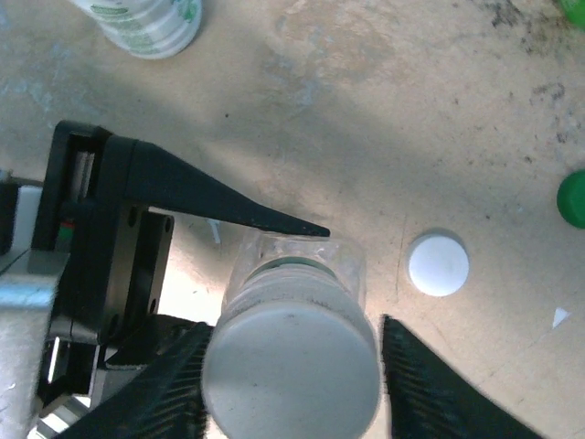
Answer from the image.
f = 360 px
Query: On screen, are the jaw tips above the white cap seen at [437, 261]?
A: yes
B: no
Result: B
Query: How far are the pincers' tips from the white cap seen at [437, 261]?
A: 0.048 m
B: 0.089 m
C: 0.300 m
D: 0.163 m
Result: D
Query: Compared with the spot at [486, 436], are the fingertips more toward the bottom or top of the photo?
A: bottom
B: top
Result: B
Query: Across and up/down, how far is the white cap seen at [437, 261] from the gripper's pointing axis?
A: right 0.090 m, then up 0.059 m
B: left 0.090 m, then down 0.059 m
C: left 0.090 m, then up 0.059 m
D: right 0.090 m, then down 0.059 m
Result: D
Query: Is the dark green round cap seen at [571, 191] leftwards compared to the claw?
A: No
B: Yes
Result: A
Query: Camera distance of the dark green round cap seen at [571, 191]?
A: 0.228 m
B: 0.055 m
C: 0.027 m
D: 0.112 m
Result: A
